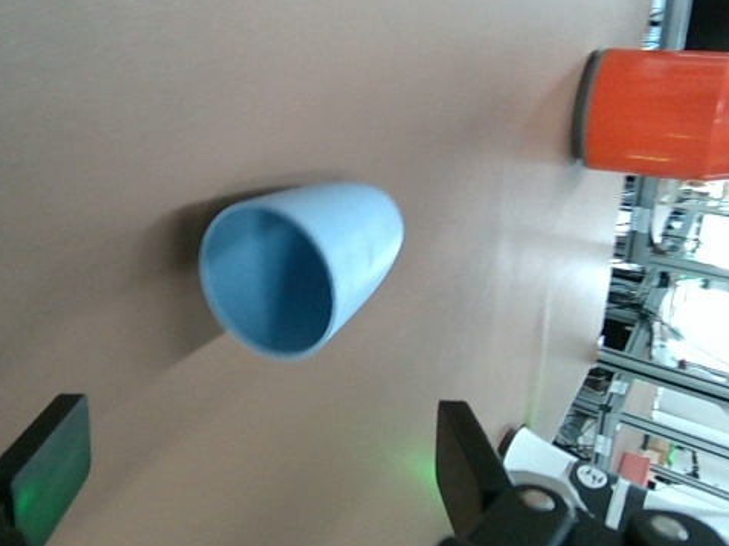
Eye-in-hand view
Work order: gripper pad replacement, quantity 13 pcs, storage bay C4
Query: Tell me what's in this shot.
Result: A blue cup lies on its side on a beige tabletop between dark gripper fingers, with an orange-red object near the table edge and metal framing in the background.
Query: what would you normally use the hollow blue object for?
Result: It's normally used for holding a drink.
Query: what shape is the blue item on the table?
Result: It's roughly a cylinder, open at one end.
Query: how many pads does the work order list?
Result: It lists 13 pcs.
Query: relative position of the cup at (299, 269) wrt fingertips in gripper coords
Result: 9 millimetres right, then 14 millimetres up, then 171 millimetres forward
